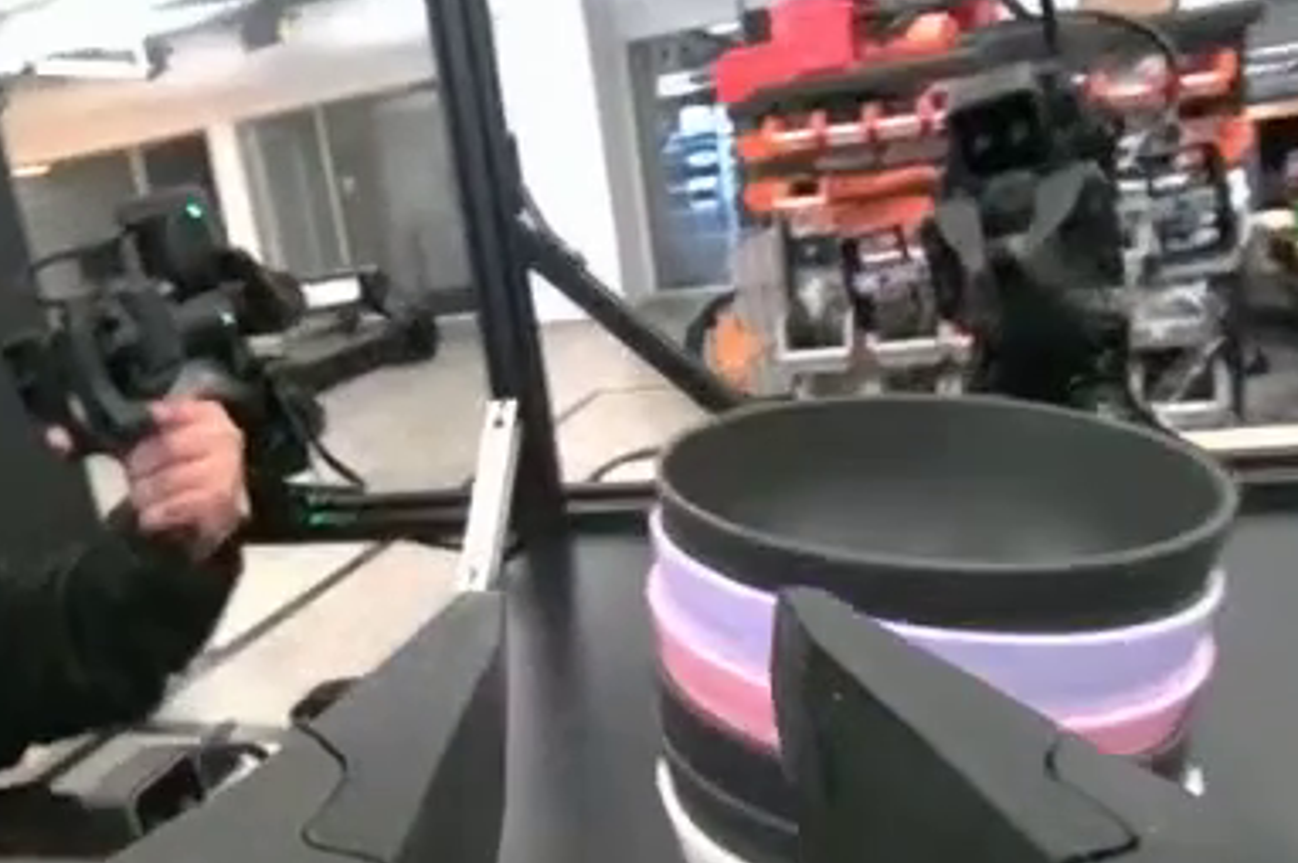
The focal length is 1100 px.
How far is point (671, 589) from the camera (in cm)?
29.4
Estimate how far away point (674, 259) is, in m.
4.954
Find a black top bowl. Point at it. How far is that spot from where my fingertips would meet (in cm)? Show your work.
Where the fingertips would meet: pixel (637, 638), depth ≈ 10.9 cm
Black top bowl: pixel (976, 511), depth ≈ 34.8 cm
Ahead = object depth − fingertip depth = 34.8 − 10.9 = 23.9 cm
Right of the fingertips ≈ 13.1 cm
Down from the fingertips ≈ 0.1 cm
Straight-line distance = √(ahead² + right² + down²) = √(23.9² + 13.1² + 0.1²) = 27.3 cm
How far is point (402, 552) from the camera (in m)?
0.896
